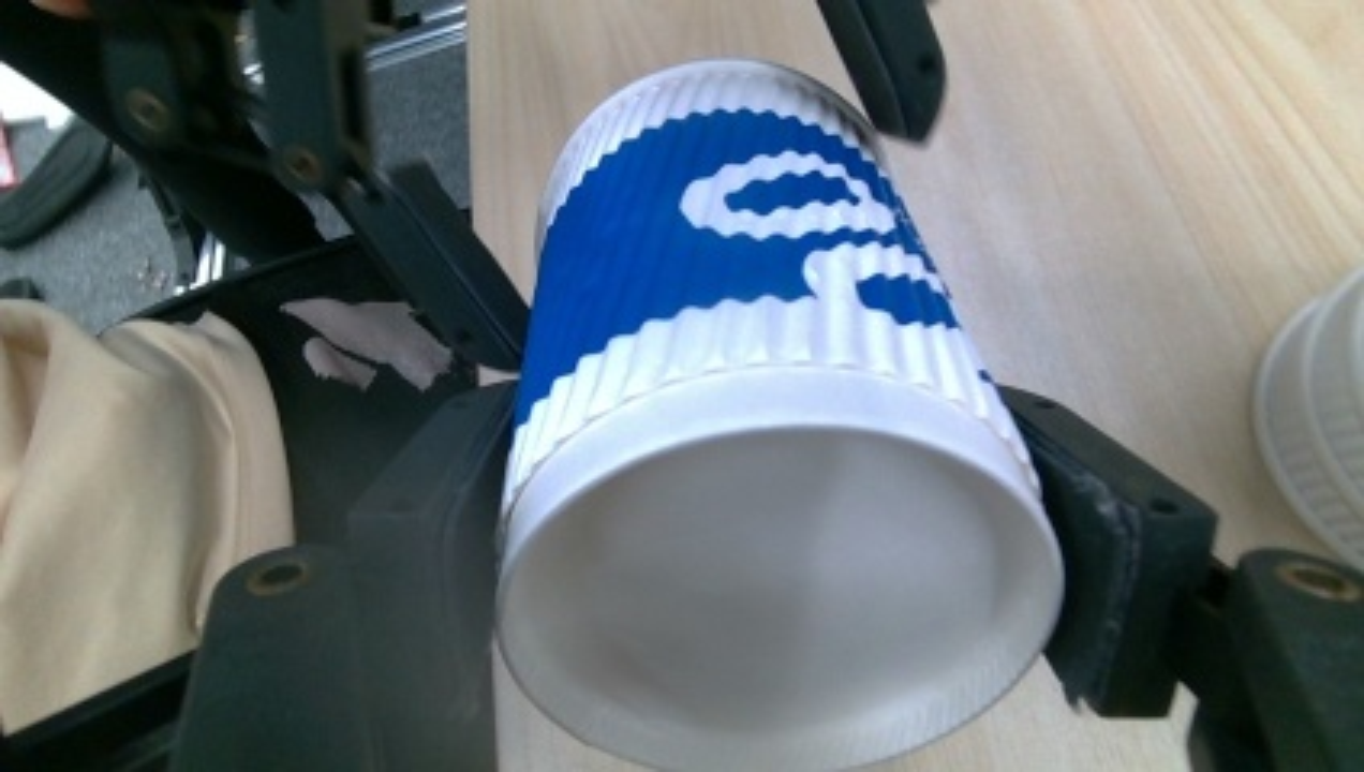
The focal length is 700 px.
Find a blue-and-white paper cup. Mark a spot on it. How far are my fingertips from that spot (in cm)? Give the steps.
Where the fingertips would meet: at (736, 426), depth ≈ 11.2 cm
Blue-and-white paper cup: at (780, 596), depth ≈ 6.8 cm
Forward = object depth − fingertip depth = 6.8 − 11.2 = -4.4 cm
Right of the fingertips ≈ 0.1 cm
Down from the fingertips ≈ 1.4 cm
Distance = √(forward² + right² + down²) = √((-4.4)² + 0.1² + 1.4²) = 4.6 cm
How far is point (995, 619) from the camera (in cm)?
7.0
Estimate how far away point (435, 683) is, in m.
0.064
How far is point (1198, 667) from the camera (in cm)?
6.4
